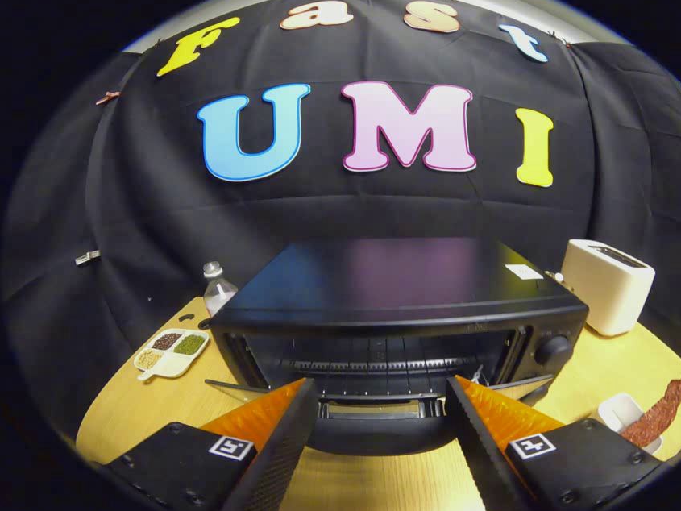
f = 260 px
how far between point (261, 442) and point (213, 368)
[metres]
about 0.348 m
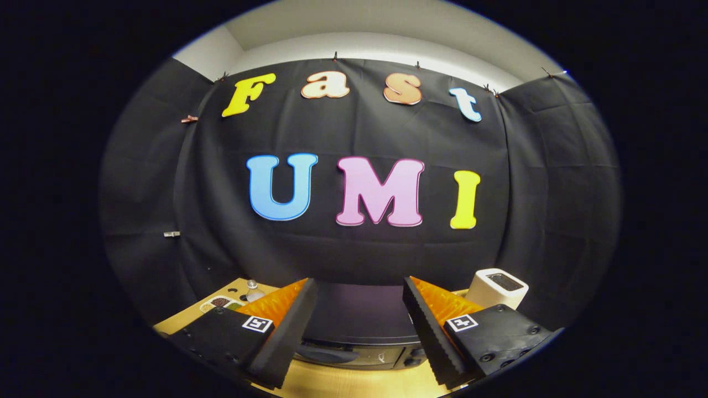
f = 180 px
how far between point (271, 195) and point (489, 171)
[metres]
about 1.035 m
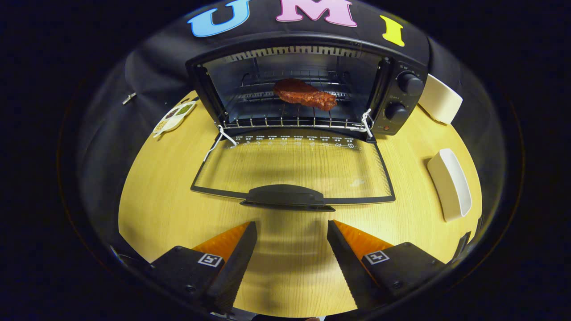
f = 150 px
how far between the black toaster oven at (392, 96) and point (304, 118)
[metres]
about 0.145 m
